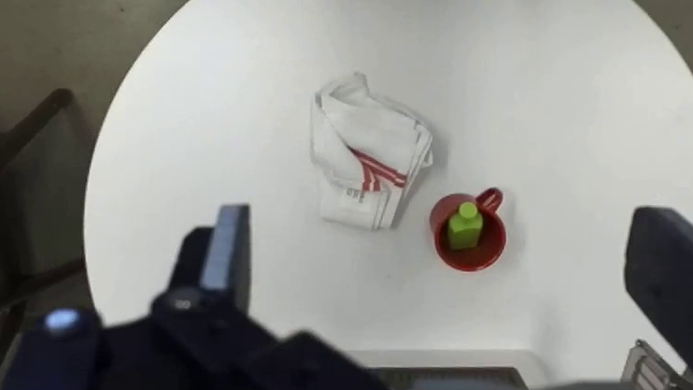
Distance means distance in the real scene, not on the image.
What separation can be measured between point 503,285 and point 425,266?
0.376 feet

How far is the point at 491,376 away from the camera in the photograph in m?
0.979

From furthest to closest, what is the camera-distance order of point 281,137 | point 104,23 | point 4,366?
point 104,23
point 4,366
point 281,137

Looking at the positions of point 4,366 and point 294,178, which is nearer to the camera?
point 294,178

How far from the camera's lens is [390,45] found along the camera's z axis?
90.3 cm

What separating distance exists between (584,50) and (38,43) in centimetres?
134.1

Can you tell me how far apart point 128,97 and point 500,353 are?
642mm

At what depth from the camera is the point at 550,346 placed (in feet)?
3.355

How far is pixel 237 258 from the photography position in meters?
0.132

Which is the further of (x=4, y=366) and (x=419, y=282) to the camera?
(x=4, y=366)

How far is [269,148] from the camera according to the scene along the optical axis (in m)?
0.940

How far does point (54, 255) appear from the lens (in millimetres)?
1791

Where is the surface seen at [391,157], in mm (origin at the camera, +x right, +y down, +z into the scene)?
(59, -50, 904)

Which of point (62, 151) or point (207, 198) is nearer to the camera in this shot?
point (207, 198)

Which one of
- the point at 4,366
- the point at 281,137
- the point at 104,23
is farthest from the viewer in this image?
the point at 104,23

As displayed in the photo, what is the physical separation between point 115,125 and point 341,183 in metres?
0.325

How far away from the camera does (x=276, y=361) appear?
9.5 centimetres

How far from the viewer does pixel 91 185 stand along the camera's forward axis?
0.958m

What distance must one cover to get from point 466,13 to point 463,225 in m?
0.276

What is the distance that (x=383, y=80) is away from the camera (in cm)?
91.6

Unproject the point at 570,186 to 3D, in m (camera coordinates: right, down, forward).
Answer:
(0.304, -0.013, 0.958)

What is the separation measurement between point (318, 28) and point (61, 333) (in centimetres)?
82.9

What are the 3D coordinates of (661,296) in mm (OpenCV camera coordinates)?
(65, 21, 149)
